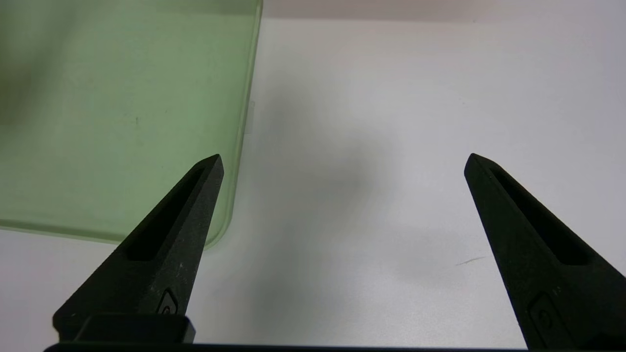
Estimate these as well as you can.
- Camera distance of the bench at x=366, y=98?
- 282 millimeters.
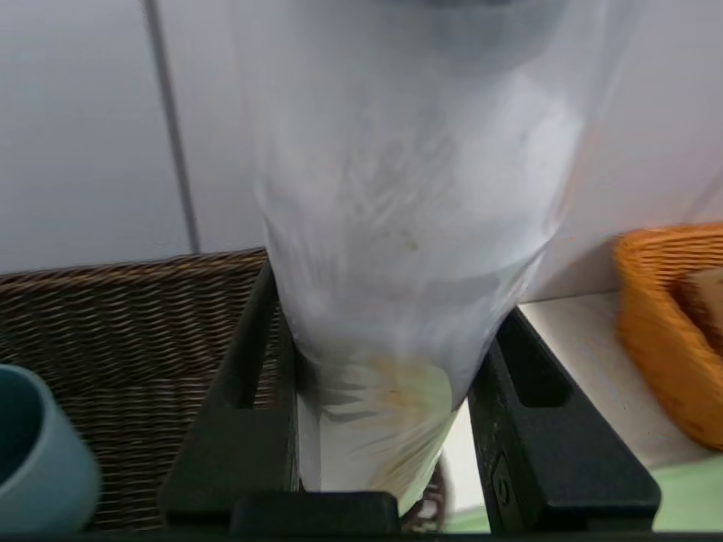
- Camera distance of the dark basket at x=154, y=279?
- 301 millimeters.
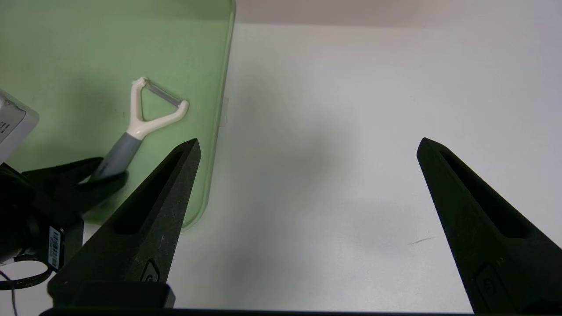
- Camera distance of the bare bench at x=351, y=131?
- 276 millimeters.
